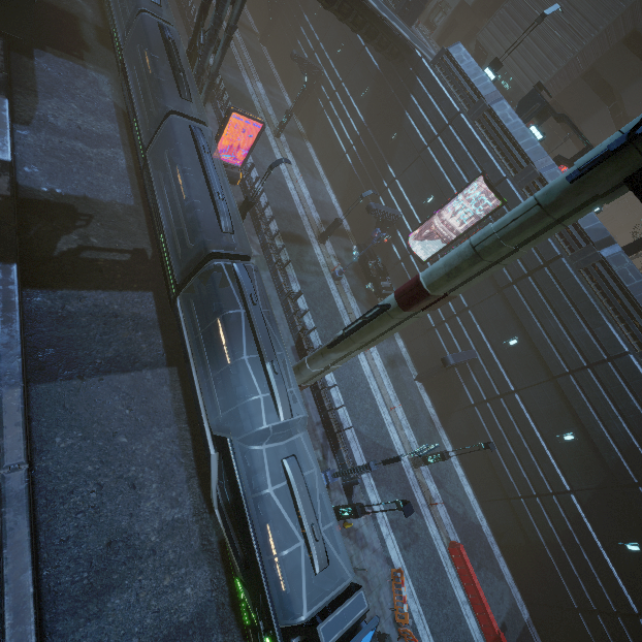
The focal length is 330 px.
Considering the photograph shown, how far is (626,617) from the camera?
17144 millimetres

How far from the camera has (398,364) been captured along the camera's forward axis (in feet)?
81.6

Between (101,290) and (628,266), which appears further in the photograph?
(628,266)

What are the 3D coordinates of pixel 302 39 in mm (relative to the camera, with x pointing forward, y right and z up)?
(34067, -1838, 29009)

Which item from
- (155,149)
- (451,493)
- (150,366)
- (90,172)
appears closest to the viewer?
(150,366)

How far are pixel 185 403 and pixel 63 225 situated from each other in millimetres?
10464

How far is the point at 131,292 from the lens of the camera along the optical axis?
16.5m

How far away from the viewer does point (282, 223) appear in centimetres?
2467

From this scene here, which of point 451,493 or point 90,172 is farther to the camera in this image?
point 451,493

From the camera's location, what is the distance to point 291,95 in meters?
36.1

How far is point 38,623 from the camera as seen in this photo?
9.81 metres

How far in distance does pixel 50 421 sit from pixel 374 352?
59.4ft

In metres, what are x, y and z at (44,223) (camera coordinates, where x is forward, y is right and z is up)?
(15.59, -12.98, 4.59)

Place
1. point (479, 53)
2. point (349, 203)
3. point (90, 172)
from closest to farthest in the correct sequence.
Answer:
point (90, 172)
point (349, 203)
point (479, 53)

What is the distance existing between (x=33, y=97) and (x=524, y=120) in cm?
2990

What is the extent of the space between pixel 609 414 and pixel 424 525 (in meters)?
11.6

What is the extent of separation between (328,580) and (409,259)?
2108 centimetres

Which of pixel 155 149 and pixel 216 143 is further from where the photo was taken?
pixel 216 143

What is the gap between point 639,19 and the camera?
25.6m

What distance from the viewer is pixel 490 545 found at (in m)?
21.4

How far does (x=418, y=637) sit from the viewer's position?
1558 centimetres

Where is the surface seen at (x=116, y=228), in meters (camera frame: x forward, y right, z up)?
(17.64, -10.90, 4.92)

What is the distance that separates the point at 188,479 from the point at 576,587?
73.0ft
